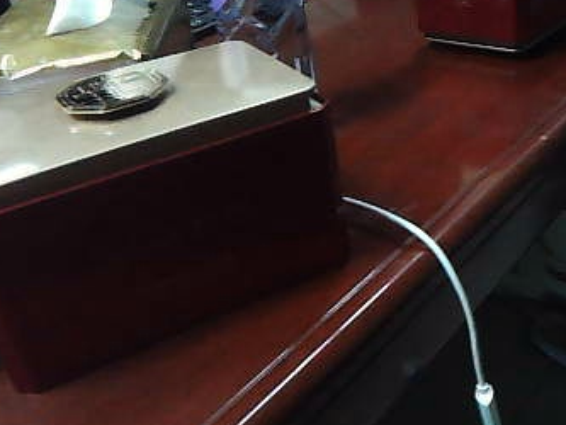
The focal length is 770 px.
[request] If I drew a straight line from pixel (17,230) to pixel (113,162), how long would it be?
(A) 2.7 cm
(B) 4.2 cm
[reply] B
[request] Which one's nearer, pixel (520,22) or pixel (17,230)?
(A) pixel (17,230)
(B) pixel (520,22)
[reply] A
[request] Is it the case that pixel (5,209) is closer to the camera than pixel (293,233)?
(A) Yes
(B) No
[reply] A
